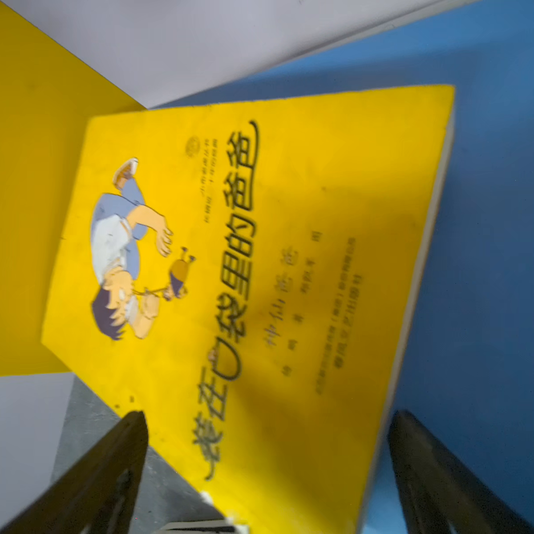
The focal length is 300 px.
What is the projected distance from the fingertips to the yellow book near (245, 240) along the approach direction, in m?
0.039
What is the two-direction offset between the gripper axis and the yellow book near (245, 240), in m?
left: 0.006 / up: 0.043
